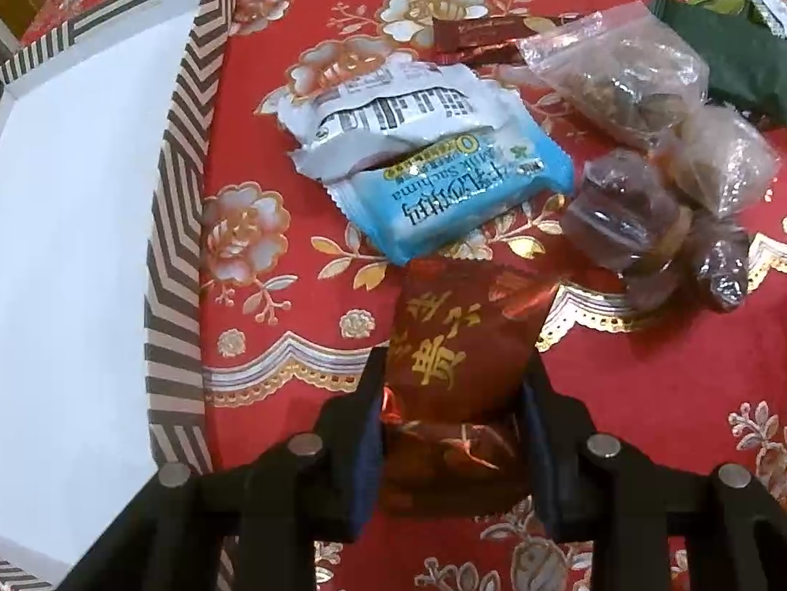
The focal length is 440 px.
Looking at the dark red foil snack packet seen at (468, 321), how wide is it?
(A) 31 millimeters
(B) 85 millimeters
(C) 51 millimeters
(A)

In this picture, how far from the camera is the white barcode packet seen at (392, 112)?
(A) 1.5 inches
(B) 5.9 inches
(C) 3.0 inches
(B)

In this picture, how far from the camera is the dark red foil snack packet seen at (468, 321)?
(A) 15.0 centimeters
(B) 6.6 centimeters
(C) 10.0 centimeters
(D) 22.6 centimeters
(C)

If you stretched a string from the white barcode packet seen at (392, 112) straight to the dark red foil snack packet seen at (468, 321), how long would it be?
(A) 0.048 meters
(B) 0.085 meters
(B)

